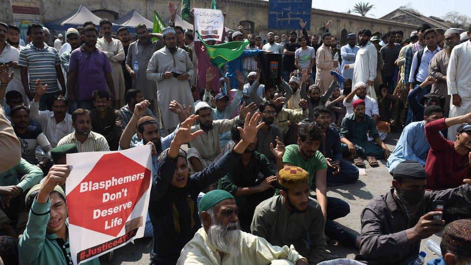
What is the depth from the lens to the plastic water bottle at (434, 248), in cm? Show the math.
Edge pixels: (426, 242), (441, 253)
Real size across the line of sight: about 15.2 cm
Size in the image = sqrt((441 - 426)^2 + (253 - 242)^2) = 19 px
Focal length: about 380 px
Distance = focal length * real size / size in the image = 380 * 15.2 / 19 = 304.0 cm
